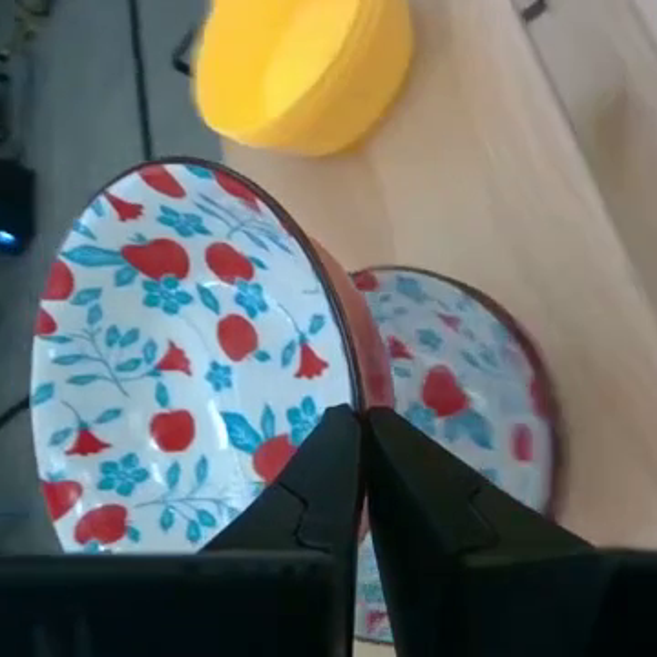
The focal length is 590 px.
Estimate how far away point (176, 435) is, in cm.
17.6
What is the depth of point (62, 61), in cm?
334.9
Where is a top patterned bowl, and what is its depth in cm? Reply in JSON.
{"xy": [207, 338], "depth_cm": 17.1}
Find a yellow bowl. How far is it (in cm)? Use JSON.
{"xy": [303, 110], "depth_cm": 27.1}
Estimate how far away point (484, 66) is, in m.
0.27
